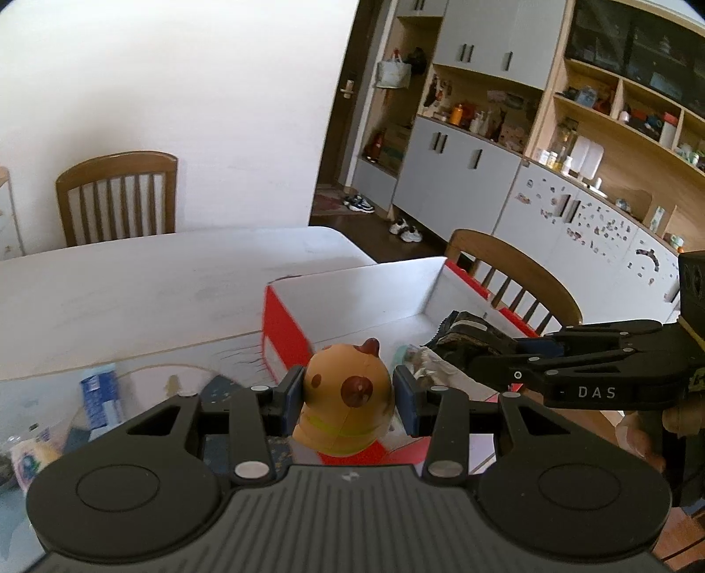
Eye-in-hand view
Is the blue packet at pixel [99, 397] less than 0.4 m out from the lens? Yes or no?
Yes.

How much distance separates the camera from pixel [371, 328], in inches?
Close to 18.8 in.

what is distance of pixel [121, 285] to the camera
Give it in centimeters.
Around 42.3 cm.

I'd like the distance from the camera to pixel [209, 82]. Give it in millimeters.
Roughly 894 mm.

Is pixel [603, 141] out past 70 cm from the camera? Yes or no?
Yes.

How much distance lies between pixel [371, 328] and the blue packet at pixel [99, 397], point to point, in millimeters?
Estimated: 370 mm.

